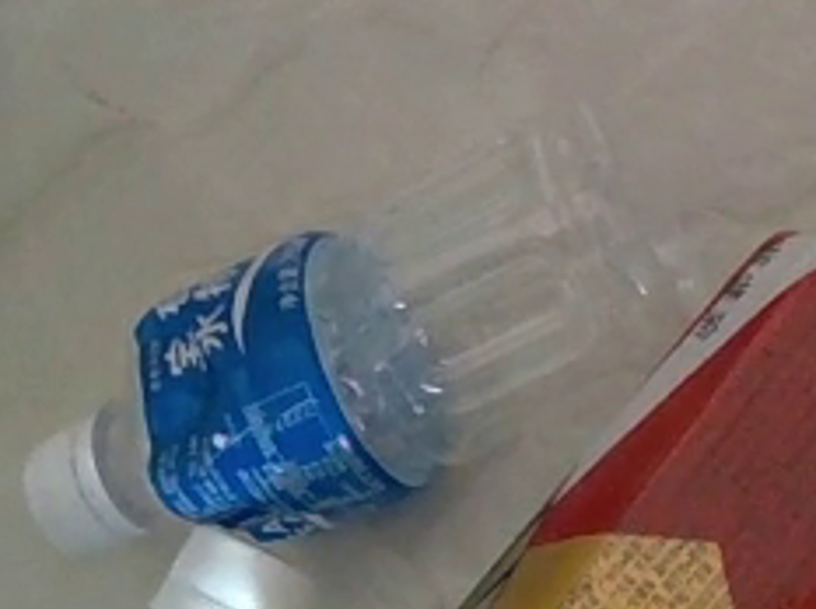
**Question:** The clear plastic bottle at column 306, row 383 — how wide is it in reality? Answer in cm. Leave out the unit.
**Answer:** 6

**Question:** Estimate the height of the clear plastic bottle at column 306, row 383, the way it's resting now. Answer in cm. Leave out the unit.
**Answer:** 6

